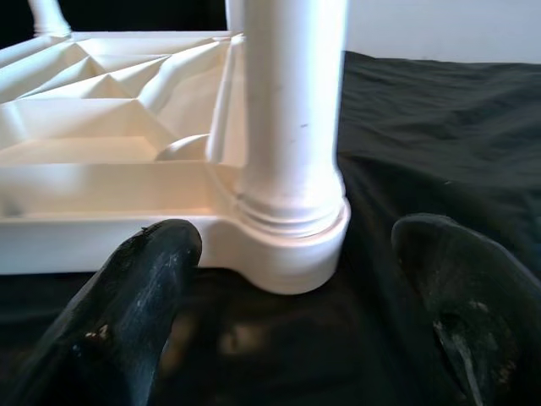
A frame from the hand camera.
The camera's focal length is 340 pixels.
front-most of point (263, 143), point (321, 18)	point (321, 18)
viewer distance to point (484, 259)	6.7 cm
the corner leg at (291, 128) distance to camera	11.8 cm
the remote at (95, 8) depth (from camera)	not in view
